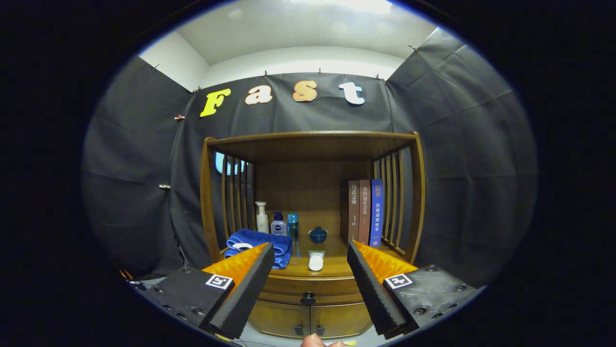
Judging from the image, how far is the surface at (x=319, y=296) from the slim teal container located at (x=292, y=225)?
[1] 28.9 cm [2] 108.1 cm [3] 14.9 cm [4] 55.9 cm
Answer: 1
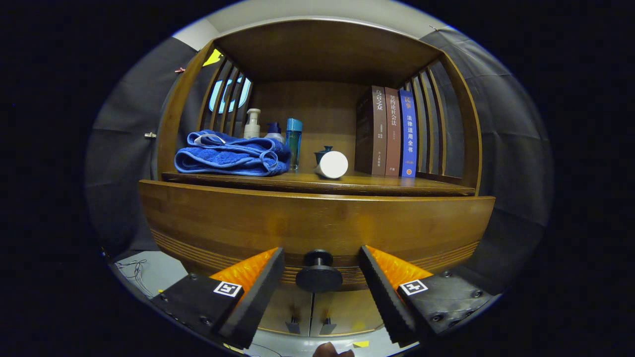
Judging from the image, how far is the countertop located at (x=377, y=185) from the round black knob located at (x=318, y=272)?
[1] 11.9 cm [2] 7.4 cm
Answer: 1
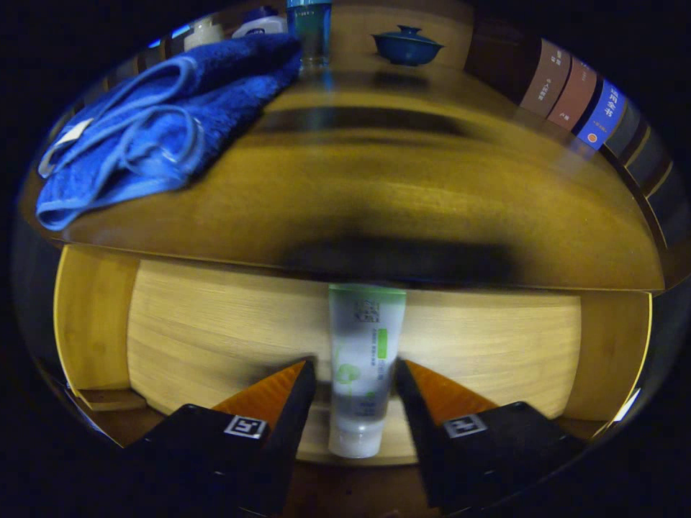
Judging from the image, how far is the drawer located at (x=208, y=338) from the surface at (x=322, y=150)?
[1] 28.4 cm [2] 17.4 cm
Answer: 2
